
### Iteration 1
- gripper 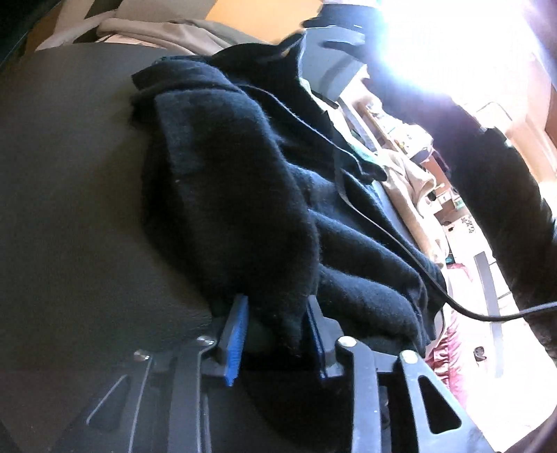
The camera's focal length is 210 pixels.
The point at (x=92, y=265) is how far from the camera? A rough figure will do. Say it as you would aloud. Ten centimetres.

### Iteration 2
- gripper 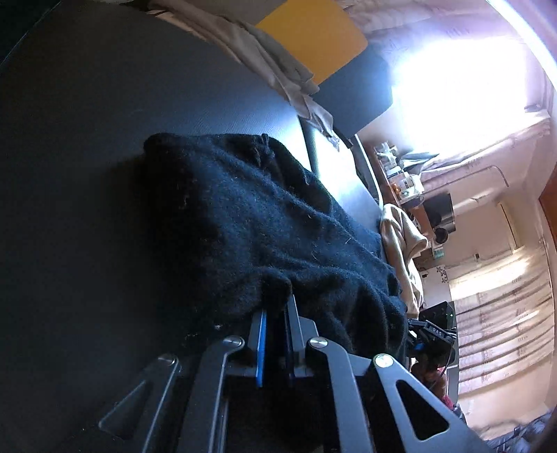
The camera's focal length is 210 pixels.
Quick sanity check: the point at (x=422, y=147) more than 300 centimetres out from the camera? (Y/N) N.

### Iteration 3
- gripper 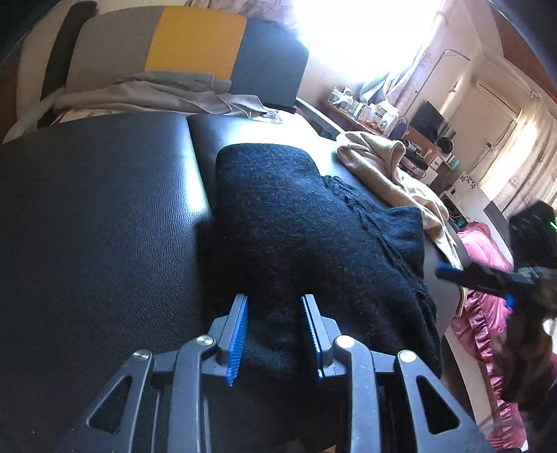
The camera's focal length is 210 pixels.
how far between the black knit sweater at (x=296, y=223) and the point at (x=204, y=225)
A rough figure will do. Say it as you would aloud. Nine centimetres.
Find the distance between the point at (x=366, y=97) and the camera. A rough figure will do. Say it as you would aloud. One hundred twenty-four centimetres.
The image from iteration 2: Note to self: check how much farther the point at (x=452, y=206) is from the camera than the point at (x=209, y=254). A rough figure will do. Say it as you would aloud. One hundred eighty-six centimetres.
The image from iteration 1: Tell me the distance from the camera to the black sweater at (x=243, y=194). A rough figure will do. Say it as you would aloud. Eleven centimetres.
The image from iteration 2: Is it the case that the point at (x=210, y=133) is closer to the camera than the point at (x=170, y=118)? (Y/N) N.
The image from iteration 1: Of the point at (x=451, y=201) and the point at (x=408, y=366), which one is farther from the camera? The point at (x=451, y=201).
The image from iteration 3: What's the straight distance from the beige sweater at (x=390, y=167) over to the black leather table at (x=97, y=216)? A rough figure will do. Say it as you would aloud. Fifty-eight centimetres.
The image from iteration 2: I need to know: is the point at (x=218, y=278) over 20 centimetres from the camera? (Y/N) N.
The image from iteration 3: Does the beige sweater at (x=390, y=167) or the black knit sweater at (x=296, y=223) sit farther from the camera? The beige sweater.
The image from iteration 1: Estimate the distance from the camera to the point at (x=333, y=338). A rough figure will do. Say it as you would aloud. Seven centimetres.
